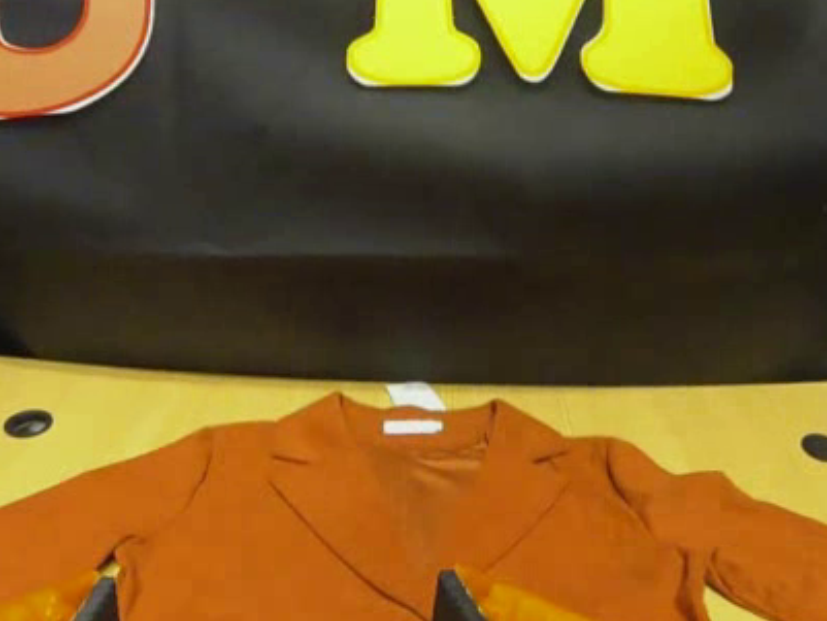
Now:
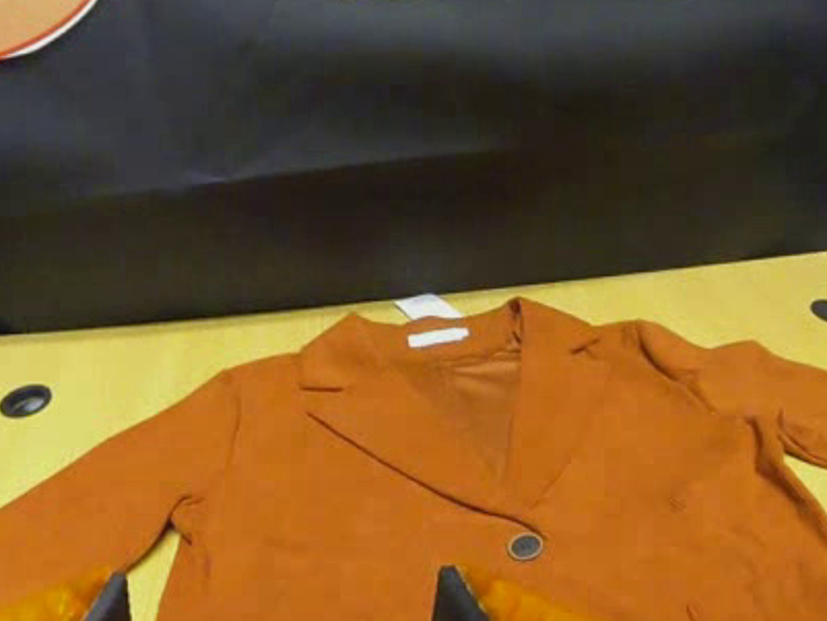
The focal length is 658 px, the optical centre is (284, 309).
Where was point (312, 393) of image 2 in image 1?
[279, 461]
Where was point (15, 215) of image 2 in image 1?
[45, 257]
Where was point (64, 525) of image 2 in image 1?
[27, 541]
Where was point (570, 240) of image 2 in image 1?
[568, 347]
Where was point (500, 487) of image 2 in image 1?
[411, 580]
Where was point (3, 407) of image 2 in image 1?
[7, 425]
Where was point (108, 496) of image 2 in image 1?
[71, 522]
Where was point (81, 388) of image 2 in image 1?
[78, 421]
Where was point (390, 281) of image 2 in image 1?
[386, 365]
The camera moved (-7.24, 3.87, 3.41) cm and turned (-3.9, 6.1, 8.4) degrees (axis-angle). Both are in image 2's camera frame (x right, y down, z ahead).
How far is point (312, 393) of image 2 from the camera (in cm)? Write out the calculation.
Match in image 1: (279, 461)
Lens distortion: too large to triangulate
Estimated depth ~ 54.0 cm
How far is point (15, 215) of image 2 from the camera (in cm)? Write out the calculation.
Match in image 1: (45, 257)
Lens distortion: too large to triangulate
Estimated depth ~ 59.5 cm
